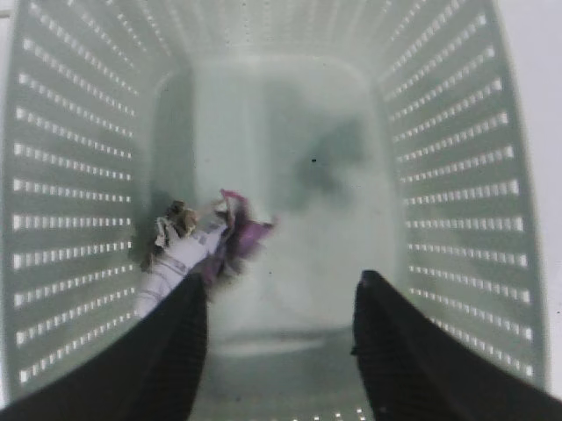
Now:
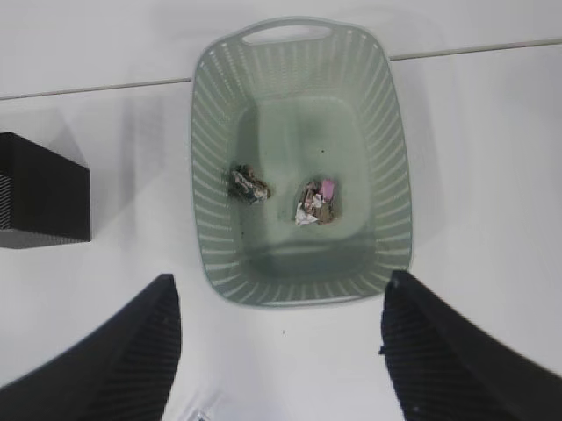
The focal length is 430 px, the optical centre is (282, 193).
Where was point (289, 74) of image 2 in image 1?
[255, 9]
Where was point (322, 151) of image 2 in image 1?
[314, 161]
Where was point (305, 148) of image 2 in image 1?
[282, 155]
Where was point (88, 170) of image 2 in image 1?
out of view
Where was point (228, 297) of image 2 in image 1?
out of view
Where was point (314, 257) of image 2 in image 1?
[295, 361]
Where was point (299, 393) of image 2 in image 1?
out of view
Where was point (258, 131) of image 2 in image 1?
[194, 117]
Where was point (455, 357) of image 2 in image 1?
on the gripper
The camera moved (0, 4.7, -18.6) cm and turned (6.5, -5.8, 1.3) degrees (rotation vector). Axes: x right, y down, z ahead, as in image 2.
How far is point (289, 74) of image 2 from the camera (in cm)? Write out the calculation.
In image 1: (255, 9)
Lens distortion: small
Corrected for the turn = (255, 9) rotated by (-6.5, 5.8, -1.3) degrees = (295, 65)
Shift in y = 65 - 74 = -9 px, too small to triangulate
Depth ≈ 38.5 cm
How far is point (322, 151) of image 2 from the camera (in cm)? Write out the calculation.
In image 1: (314, 161)
Lens distortion: small
Corrected for the turn = (314, 161) rotated by (-6.5, 5.8, -1.3) degrees = (358, 209)
Shift in y = 209 - 151 = 58 px
Pixels from centre = 209 - 193 = 16 px
Depth = (focal length × move down - pixels from centre × move ahead) / shift = (430 × 4.7 - 16 × (-18.6)) / 58 = (2021 - (-297.6)) / 58 = 2318.6 / 58 = 40.0 cm
